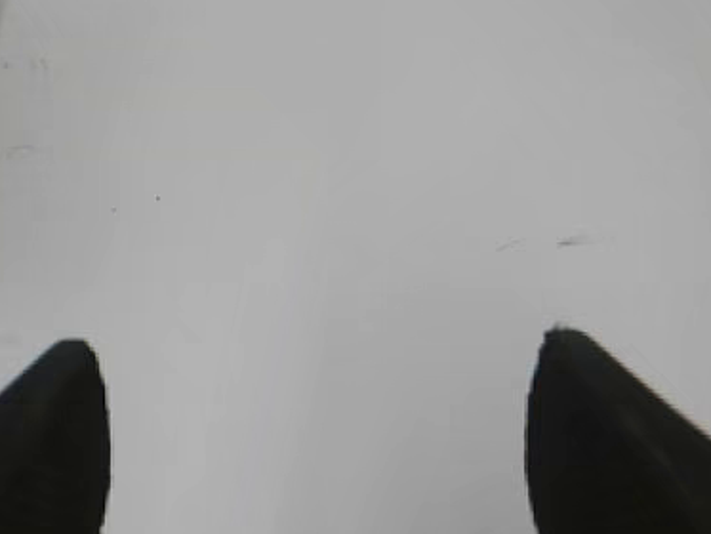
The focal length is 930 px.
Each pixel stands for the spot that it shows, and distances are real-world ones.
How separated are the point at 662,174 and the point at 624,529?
368 millimetres

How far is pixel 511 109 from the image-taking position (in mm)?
454

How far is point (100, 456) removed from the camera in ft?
0.380

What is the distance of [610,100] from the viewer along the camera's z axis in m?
0.459

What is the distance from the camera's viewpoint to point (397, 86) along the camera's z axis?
459 mm

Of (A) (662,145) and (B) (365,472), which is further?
(A) (662,145)

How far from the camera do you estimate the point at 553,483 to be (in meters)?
0.113

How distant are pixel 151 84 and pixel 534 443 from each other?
37.1 cm

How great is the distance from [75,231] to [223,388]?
0.332ft

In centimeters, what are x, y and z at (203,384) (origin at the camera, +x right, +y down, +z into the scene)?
(-6.0, 4.6, 37.2)

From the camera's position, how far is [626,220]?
42.2 cm

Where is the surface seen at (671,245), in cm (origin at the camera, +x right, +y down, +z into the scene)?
(13.9, -1.0, 41.6)

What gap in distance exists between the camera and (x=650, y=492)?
8.7cm

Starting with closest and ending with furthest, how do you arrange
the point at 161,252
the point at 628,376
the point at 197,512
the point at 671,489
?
the point at 671,489
the point at 628,376
the point at 197,512
the point at 161,252

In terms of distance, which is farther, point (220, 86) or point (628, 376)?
point (220, 86)

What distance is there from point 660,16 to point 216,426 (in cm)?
31.6

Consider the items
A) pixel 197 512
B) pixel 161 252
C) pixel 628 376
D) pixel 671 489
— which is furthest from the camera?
pixel 161 252

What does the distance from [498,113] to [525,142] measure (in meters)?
0.021

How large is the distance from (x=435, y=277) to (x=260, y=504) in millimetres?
121

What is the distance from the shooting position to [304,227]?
41.3 cm

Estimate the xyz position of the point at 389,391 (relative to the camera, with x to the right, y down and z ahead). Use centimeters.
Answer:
(1.3, 4.9, 37.4)

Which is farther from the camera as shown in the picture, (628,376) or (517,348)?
(517,348)

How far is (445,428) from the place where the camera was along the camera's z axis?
1.203ft
